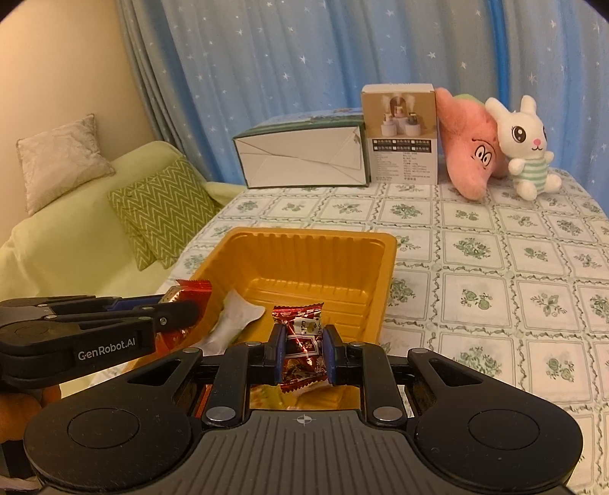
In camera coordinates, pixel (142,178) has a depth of 107.3 cm.
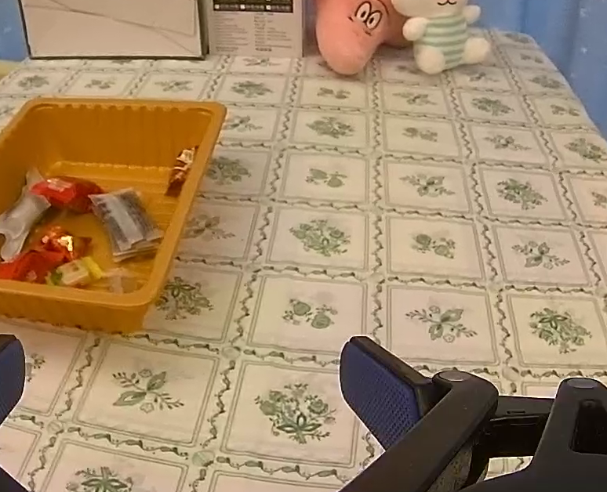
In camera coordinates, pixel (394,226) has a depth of 52.0 cm.
